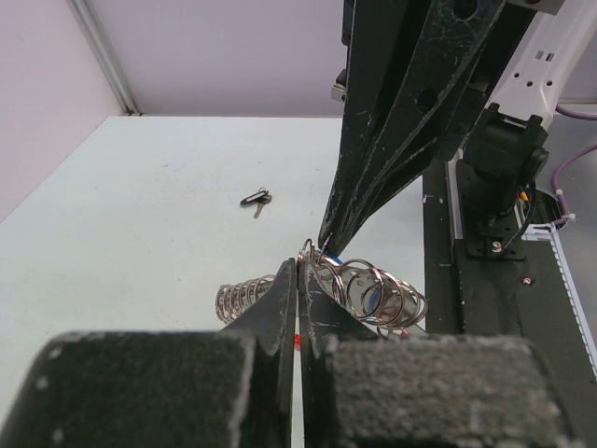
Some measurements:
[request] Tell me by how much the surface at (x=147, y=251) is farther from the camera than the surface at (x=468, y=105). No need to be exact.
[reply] Approximately 37 centimetres
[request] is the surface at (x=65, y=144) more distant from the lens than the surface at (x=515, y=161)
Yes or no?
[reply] Yes
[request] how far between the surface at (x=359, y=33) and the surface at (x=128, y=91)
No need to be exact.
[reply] Approximately 91 centimetres
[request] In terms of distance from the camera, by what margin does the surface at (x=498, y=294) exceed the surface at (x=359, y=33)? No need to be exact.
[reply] Approximately 29 centimetres
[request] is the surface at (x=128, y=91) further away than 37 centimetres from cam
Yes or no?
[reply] Yes
